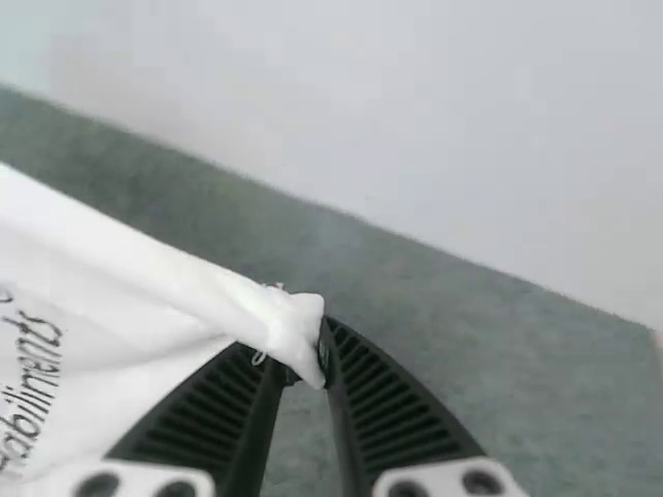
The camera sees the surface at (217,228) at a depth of 0.41 meters.
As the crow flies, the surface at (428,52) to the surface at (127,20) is 0.23 meters.
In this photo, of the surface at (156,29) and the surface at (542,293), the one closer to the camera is the surface at (156,29).
